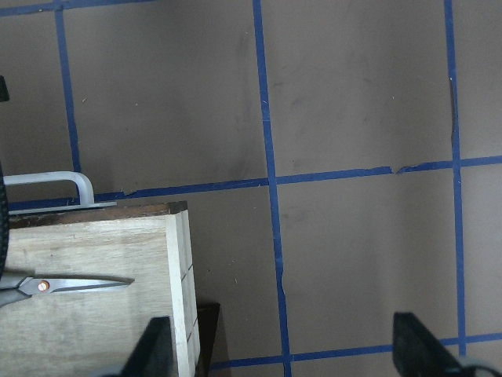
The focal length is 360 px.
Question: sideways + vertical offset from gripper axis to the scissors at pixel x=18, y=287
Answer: 23.5 centimeters to the left, 5.3 centimeters down

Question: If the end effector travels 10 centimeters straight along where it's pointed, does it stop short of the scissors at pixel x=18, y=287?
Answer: yes

